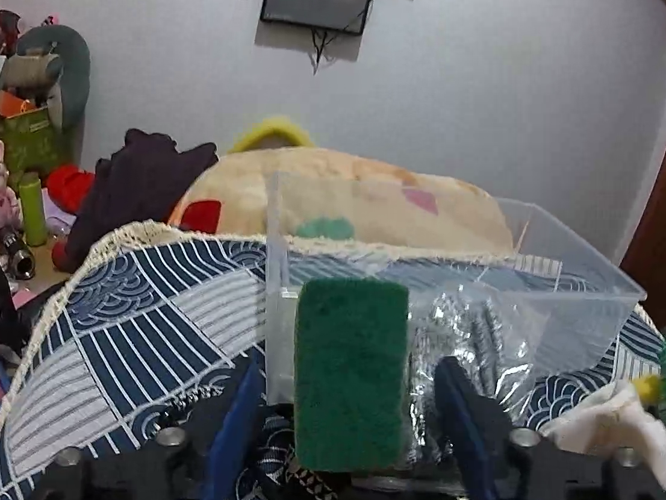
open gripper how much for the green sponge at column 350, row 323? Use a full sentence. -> To fit around the green sponge at column 350, row 323, the fingers should spread 3.4 centimeters.
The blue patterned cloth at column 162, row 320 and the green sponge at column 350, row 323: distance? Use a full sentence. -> Going straight from the blue patterned cloth at column 162, row 320 to the green sponge at column 350, row 323 covers 16.5 centimeters.
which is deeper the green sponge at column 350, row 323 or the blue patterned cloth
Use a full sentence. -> Of the pair the green sponge at column 350, row 323 and the blue patterned cloth, the one farther out is the blue patterned cloth.
